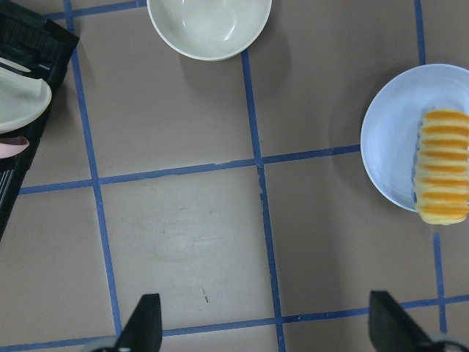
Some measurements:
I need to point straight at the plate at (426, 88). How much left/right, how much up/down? right 24.9 centimetres; up 14.5 centimetres
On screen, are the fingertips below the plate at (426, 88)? yes
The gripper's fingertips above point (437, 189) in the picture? no
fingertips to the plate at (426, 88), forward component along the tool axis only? 33.2 centimetres
